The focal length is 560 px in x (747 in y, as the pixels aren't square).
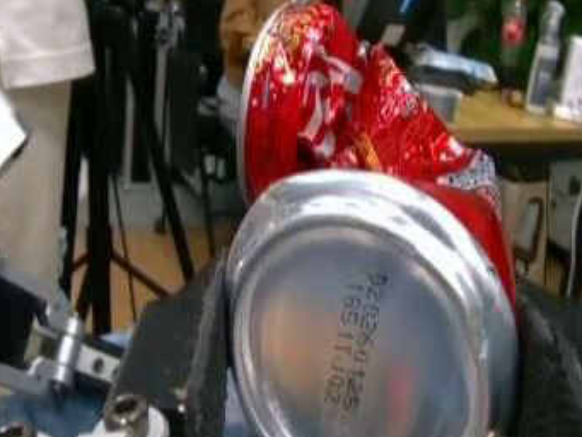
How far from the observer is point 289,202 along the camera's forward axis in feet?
0.380

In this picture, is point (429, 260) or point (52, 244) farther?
point (52, 244)

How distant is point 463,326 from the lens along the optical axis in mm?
110

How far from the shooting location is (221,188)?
2427mm

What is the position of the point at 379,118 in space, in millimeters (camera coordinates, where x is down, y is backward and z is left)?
(-18, -142, -22)

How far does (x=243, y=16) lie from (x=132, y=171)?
3.251 feet

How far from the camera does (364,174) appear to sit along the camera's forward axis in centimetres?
11.4

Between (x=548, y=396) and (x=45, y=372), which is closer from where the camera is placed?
(x=548, y=396)

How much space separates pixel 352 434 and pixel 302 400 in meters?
0.013

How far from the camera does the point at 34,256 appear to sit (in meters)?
0.715

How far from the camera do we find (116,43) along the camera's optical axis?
81.8 cm

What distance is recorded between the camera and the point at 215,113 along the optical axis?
2.210m

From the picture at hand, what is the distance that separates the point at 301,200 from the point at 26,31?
23.46 inches

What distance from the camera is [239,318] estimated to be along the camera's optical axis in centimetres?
12.2

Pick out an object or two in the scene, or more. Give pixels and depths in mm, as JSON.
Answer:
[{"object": "can", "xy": [372, 311], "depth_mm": 115}]

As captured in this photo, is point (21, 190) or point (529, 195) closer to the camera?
point (21, 190)

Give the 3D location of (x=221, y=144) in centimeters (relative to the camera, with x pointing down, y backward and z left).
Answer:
(-21.7, -224.0, 28.0)

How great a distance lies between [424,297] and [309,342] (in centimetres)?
2.6
